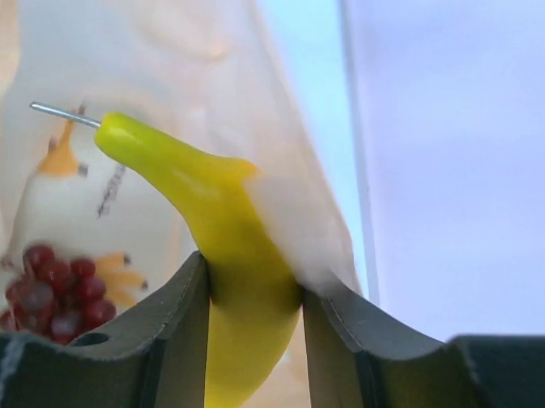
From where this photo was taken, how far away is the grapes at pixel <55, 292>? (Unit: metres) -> Estimated at 0.275 m.
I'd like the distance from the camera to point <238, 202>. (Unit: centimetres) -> Maybe 12.1 cm.
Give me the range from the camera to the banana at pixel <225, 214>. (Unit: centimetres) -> Estimated at 12.2 cm.
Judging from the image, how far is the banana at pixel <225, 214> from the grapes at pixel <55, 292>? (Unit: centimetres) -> About 21.1 cm apart.
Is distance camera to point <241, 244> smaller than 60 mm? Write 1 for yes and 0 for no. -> 0
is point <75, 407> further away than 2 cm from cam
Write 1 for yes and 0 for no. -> 1
